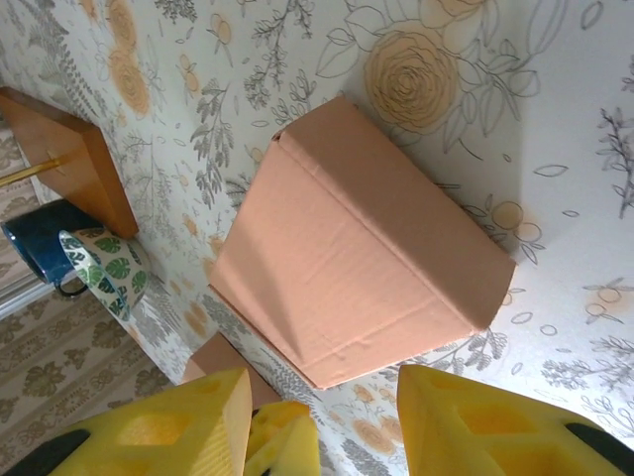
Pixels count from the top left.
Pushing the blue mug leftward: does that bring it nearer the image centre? No
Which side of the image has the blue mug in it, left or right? Left
